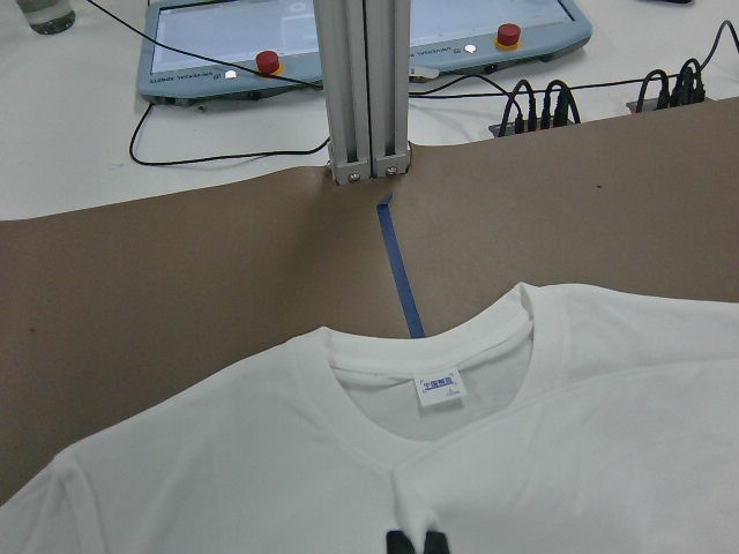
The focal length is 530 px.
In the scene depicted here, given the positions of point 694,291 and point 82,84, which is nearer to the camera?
point 694,291

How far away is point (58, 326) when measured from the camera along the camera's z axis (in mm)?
398

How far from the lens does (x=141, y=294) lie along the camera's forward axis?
1.351ft

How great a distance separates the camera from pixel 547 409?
1.137 feet

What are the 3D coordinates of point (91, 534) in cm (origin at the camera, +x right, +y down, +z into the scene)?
(-16.5, 15.3, 31.4)

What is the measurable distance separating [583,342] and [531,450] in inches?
3.51

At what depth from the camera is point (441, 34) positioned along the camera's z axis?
0.717m

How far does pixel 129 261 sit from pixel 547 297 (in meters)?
0.328

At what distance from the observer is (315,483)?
32.6 cm

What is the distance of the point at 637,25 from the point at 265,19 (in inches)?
21.00

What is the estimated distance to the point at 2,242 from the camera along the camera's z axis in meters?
0.447

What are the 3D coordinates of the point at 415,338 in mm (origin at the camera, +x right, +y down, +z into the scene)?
(31, 45, 381)

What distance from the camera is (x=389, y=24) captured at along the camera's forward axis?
0.357 meters

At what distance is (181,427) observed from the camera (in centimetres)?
34.9

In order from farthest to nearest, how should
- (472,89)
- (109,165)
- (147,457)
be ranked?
(472,89) → (109,165) → (147,457)

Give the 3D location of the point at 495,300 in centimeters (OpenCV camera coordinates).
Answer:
(9.3, 1.9, 39.5)

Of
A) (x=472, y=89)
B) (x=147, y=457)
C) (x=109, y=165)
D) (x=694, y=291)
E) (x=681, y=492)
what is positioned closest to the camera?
(x=681, y=492)

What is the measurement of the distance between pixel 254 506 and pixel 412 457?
9.9 centimetres

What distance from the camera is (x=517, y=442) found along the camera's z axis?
33.4 centimetres

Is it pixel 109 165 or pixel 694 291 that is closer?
pixel 694 291

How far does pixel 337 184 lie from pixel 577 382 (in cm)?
24.9

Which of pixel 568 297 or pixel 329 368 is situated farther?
pixel 568 297

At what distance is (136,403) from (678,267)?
406mm
